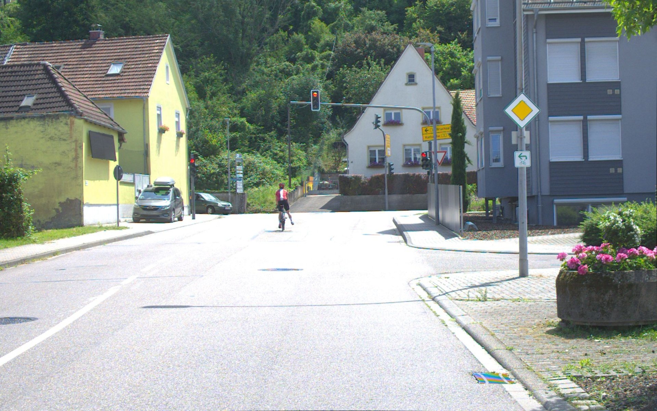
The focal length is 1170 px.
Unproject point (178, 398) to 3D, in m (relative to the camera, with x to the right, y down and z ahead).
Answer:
(-1.07, 1.41, 8.45)

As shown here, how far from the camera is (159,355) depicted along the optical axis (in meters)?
10.7

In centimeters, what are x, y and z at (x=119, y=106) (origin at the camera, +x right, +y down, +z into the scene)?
(-1053, -479, 5962)

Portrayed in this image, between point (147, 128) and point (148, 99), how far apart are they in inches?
57.4

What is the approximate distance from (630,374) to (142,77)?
52.9 meters

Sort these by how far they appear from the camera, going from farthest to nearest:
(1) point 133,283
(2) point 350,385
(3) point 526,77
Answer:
(3) point 526,77, (1) point 133,283, (2) point 350,385

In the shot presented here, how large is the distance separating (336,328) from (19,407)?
496 cm

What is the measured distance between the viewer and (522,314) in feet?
44.2

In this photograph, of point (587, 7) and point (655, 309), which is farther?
point (587, 7)

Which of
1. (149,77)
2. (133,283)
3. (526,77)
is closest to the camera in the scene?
(133,283)

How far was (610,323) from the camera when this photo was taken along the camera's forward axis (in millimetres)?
10948

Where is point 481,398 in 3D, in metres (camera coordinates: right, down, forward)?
(1.14, 1.42, 8.55)

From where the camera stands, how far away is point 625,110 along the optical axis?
39.4 metres

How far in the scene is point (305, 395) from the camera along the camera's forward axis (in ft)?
28.0

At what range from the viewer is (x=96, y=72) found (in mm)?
61258

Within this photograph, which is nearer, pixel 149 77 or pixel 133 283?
pixel 133 283

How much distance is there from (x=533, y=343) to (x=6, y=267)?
15.9m

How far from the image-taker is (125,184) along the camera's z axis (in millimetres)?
52446

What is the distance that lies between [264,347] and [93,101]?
41.5 meters

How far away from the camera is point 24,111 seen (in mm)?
49588

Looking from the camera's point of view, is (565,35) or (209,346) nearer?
(209,346)

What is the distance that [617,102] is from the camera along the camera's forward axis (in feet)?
129

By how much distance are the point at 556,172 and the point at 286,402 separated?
3233 centimetres
